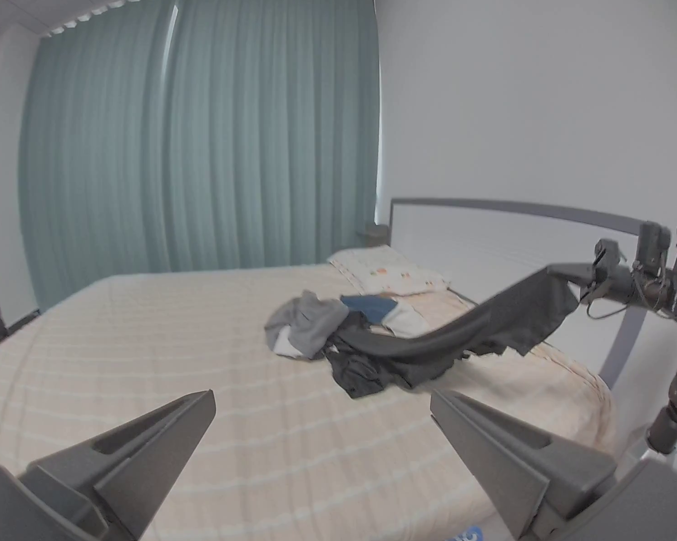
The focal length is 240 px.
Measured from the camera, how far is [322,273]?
1389mm

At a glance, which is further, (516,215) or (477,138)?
(477,138)

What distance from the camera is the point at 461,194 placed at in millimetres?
1006

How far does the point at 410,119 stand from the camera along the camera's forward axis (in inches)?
52.33

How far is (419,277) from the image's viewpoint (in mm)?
1101

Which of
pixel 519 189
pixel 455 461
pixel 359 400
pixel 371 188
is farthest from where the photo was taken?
pixel 371 188

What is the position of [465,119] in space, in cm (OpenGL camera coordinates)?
(59.0, 68.9, -90.8)

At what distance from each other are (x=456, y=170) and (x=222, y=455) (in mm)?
1312

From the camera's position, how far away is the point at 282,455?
0.33 m

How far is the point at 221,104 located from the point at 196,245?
1.07 meters

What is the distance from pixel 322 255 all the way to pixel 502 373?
1580 mm

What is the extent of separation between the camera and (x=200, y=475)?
0.26 metres

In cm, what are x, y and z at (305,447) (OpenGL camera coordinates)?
(-5.3, -31.1, -34.8)

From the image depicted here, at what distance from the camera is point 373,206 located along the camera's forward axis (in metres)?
1.95

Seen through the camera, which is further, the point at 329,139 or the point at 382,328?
the point at 329,139

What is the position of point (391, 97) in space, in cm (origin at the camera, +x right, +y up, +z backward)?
(40.9, 127.6, -150.6)

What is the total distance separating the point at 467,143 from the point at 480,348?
943 mm

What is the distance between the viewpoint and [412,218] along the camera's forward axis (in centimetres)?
137.2

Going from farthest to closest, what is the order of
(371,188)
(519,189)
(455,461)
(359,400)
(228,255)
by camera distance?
(371,188) → (228,255) → (519,189) → (359,400) → (455,461)

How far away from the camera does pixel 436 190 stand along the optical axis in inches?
46.35

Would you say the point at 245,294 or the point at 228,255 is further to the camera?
the point at 228,255

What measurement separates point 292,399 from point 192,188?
5.480ft

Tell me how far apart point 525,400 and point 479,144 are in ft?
3.12
